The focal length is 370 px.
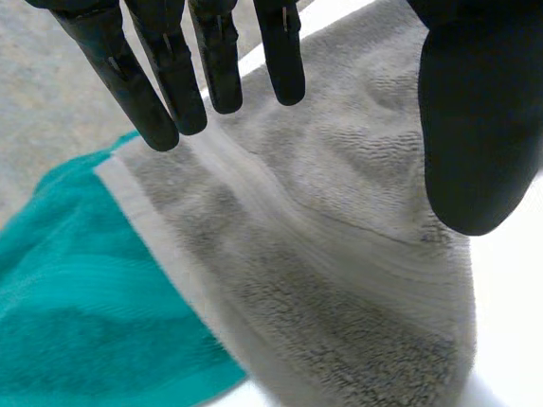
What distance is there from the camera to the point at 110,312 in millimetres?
235

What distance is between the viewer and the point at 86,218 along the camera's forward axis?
0.907ft

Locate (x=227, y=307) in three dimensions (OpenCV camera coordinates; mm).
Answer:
(-23, 56, 201)

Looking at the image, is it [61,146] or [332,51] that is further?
[61,146]

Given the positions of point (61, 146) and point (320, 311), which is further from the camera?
point (61, 146)

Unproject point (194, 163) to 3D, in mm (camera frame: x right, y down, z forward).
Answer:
(-57, -30, 280)

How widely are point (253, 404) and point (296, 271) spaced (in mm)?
71

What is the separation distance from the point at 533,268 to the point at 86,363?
24.3 centimetres

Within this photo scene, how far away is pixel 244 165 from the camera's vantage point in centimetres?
28.1

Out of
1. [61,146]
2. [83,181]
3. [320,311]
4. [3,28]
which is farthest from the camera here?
[61,146]

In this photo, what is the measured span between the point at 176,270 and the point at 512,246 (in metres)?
0.18

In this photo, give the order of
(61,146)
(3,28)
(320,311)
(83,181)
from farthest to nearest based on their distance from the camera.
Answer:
(61,146)
(3,28)
(83,181)
(320,311)

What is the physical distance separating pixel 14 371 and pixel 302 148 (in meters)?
0.23

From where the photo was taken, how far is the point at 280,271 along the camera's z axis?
8.29 inches

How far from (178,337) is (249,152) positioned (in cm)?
14.4

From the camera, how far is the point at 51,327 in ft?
0.74

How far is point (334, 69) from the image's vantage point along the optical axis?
0.35 meters

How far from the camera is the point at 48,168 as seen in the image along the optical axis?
0.58 m

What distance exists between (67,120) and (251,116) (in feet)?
1.25

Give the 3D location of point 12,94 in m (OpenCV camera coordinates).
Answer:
(-0.363, -0.154, 0.526)

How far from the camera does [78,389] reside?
0.21 meters

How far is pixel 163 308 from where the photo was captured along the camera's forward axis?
240mm

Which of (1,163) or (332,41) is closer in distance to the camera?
(332,41)
